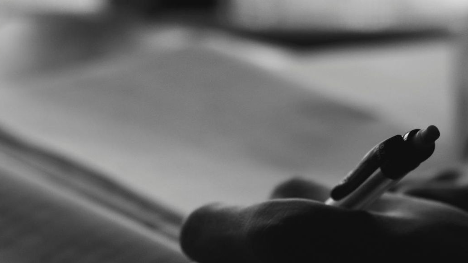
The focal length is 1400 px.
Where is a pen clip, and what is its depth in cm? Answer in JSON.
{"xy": [367, 167], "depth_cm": 50.0}
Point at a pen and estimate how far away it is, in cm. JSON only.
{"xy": [383, 168], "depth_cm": 49.3}
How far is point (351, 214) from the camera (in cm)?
50.5
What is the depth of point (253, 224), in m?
0.506
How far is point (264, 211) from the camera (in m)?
0.508
